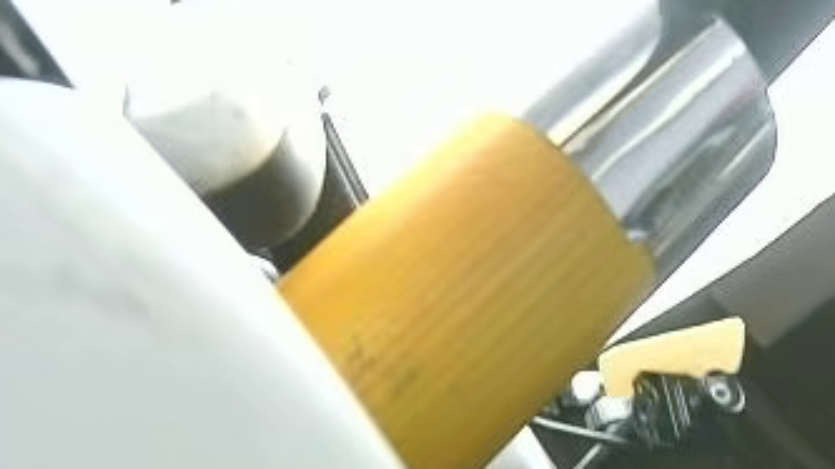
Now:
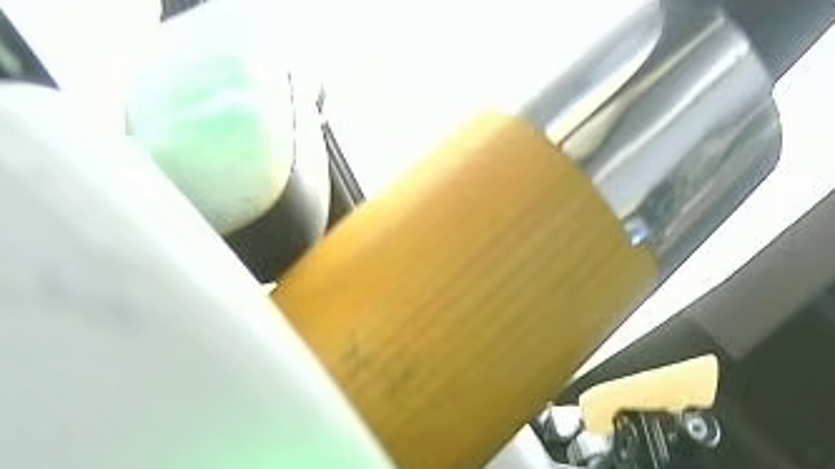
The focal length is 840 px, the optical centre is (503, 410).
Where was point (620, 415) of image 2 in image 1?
[641, 377]
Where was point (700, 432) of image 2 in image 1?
[724, 397]
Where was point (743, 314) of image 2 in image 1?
[769, 297]
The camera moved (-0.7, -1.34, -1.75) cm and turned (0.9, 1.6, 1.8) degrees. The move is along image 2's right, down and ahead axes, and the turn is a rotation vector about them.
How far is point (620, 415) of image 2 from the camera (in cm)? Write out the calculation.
In image 1: (641, 377)
Lens distortion: small
Corrected for the turn = (641, 377) rotated by (-0.9, -1.6, -1.8) degrees = (616, 386)
Shift in y = 386 − 415 = -29 px
Pixels from centre = 386 − 410 = -24 px
Depth = (focal length × move down − pixels from centre × move ahead) / shift = (840 × (-1.34) − (-24) × (-1.75)) / (-29) = (-1125.6 − 42) / (-29) = -1167.6 / (-29) = 40.3 cm
